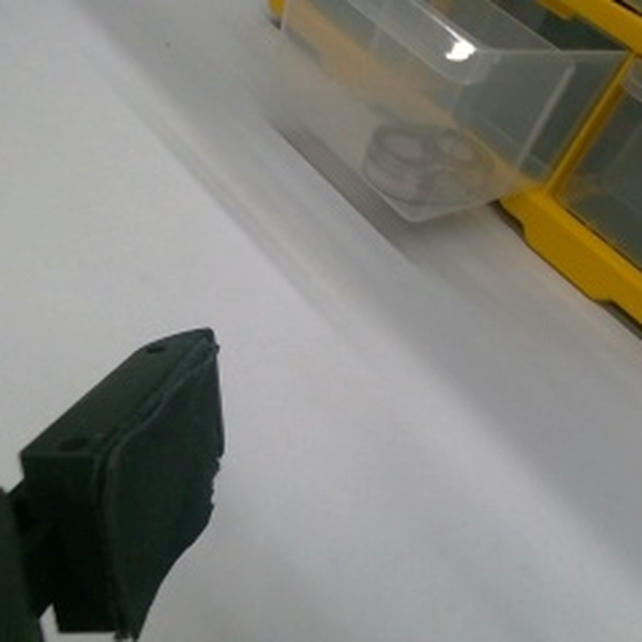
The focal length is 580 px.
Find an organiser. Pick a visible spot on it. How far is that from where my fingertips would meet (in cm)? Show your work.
Where the fingertips would meet: at (446, 354), depth: about 11.2 cm
Organiser: at (437, 94), depth: about 22.0 cm
Forward = object depth - fingertip depth = 22.0 - 11.2 = 10.8 cm
Right of the fingertips: about 0.5 cm
Down from the fingertips: about -9.2 cm
Total distance = sqrt(forward^2 + right^2 + down^2) = sqrt(10.8^2 + 0.5^2 + (-9.2)^2) = 14.2 cm
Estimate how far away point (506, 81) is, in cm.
22.0
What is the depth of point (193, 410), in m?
0.08
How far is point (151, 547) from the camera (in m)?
0.07
